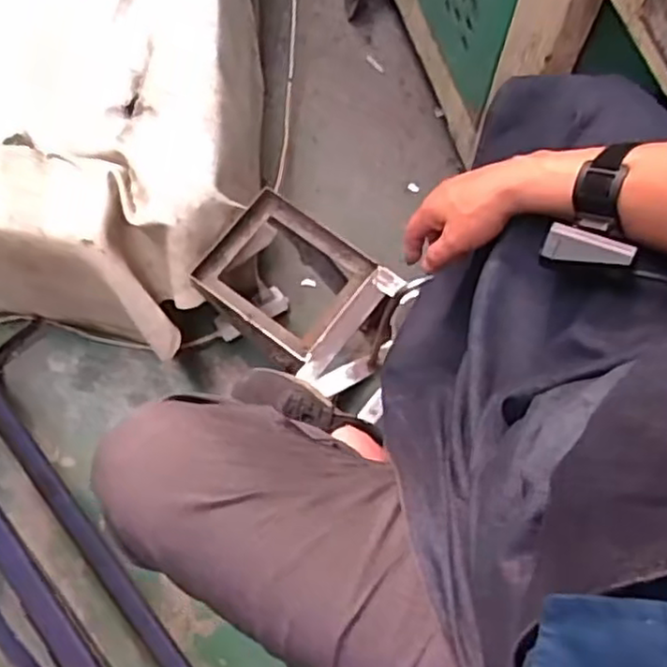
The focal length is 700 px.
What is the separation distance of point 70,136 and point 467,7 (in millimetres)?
629

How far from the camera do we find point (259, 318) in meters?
1.002

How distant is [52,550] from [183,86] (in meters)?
0.776

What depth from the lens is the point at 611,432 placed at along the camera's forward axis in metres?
0.284

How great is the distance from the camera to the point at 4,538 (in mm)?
792

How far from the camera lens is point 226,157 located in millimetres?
1060

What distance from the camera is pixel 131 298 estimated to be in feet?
3.409

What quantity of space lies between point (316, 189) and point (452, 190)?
29.97 inches

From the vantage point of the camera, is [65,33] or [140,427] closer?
[140,427]

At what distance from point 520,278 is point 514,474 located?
0.213m

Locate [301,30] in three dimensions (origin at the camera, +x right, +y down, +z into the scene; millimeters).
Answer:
(-71, -666, 1537)

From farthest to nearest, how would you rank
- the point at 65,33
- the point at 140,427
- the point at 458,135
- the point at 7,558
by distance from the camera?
1. the point at 458,135
2. the point at 65,33
3. the point at 7,558
4. the point at 140,427

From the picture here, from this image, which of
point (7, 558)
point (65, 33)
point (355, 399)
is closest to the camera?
point (7, 558)

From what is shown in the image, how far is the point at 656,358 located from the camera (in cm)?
33.3

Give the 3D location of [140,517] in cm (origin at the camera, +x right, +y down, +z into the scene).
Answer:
(-12.9, 12.4, 47.0)

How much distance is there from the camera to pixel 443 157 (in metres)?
1.436

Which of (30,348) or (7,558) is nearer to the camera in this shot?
(7,558)

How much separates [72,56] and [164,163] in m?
0.238

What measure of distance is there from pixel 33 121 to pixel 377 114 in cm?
70.5

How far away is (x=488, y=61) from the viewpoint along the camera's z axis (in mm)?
1061

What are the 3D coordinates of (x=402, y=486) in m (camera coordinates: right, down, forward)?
(0.052, 0.116, 0.530)

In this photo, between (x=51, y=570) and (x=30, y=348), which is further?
(x=30, y=348)

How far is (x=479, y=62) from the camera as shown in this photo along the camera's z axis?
3.579 ft
